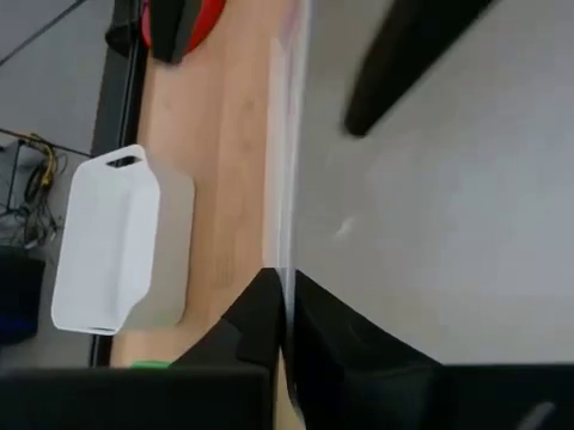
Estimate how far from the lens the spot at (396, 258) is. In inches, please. approx. 6.6 inches
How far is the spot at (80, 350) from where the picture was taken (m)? approx. 1.741 meters
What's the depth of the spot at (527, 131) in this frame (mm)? approx. 182 millimeters
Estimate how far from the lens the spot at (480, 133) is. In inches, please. approx. 7.0 inches
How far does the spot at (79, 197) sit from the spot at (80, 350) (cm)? approx. 162.9 centimeters
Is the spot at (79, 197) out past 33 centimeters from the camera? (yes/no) yes
